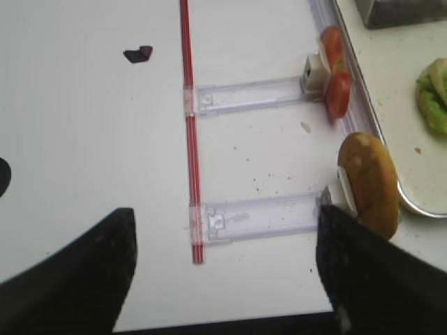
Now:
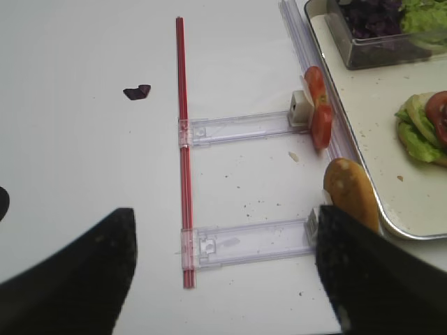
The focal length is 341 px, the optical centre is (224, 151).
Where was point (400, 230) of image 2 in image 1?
[415, 206]
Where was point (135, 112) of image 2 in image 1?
[136, 76]
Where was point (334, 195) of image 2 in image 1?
[350, 171]
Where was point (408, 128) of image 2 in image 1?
[430, 96]
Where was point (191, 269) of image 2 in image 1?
[200, 245]
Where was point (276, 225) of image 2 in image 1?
[287, 199]
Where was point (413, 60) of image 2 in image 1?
[439, 18]
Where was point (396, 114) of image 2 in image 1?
[417, 81]
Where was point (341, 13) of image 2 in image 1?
out of view
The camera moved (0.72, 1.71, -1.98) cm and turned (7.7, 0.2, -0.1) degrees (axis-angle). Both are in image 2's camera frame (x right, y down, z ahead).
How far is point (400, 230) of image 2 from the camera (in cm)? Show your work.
In image 1: (415, 206)
Lens distortion: small
Without the rotation = (415, 206) rotated by (-7.7, -0.2, 0.1) degrees = (419, 255)
Parallax in y = 255 − 230 = 25 px
Pixels from centre = 255 − 151 = 104 px
Depth = (focal length × move down − pixels from centre × move ahead) ÷ parallax = (341 × 1.71 − 104 × (-1.98)) ÷ 25 = (583.11 − (-205.92)) ÷ 25 = 789.03 ÷ 25 = 31.6 cm
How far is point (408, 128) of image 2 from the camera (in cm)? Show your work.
In image 1: (430, 96)
Lens distortion: small
Without the rotation = (430, 96) rotated by (-7.7, -0.2, 0.1) degrees = (426, 143)
Parallax in x = 426 − 408 = 18 px
Pixels from centre = 426 − 224 = 202 px
Depth = (focal length × move right − pixels from centre × move ahead) ÷ parallax = (341 × 0.72 − 202 × (-1.98)) ÷ 18 = (245.52 − (-399.96)) ÷ 18 = 645.48 ÷ 18 = 35.9 cm
